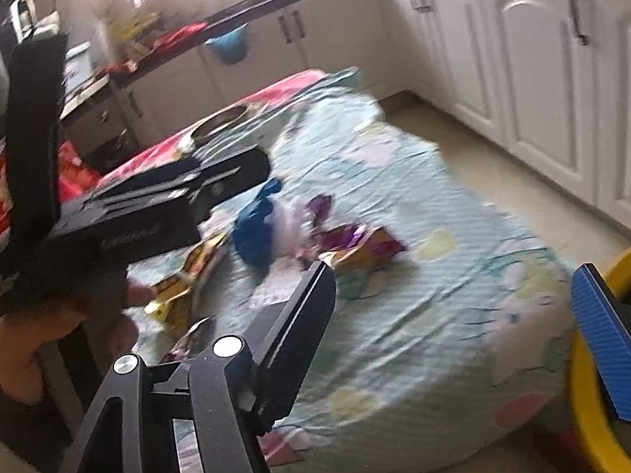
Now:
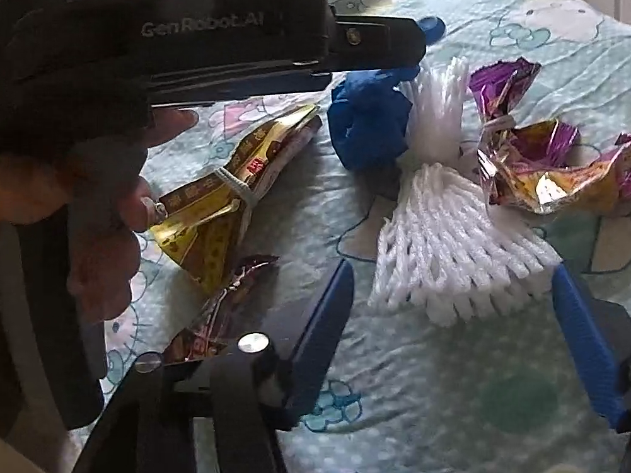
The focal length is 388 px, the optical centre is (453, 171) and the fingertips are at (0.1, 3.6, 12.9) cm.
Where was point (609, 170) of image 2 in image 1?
[361, 246]
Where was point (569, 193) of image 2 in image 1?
[337, 261]
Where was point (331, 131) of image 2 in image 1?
[235, 246]
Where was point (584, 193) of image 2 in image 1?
[348, 260]
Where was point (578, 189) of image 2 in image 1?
[342, 259]
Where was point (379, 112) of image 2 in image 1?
[255, 233]
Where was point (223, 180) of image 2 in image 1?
[180, 277]
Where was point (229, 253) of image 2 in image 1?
[189, 315]
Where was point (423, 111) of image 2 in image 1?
[277, 229]
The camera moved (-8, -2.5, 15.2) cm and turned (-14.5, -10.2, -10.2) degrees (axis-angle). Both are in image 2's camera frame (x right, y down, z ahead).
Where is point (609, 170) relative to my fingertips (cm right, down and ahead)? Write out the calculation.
In image 1: (361, 246)
Lens distortion: too large to triangulate
Depth ~ 14.0 cm
Right of the camera ~ 6.0 cm
Down from the camera ~ 0.0 cm
Offset = (right, down, depth) - fingertips = (6.0, 0.0, 14.0) - (0.1, 3.6, 12.9) = (5.9, -3.6, 1.1) cm
Between the fingers? no
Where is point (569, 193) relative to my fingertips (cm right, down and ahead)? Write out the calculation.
In image 1: (337, 261)
Lens distortion: too large to triangulate
Depth ~ 13.9 cm
Right of the camera = (x - centre x) * depth / focal length = (569 - 453) * 13.9 / 388 = 4.2 cm
Down from the camera = (y - centre y) * depth / focal length = (193 - 171) * 13.9 / 388 = 0.8 cm
Offset = (right, down, depth) - fingertips = (4.2, 0.8, 13.9) - (0.1, 3.6, 12.9) = (4.1, -2.8, 1.0) cm
Between the fingers? no
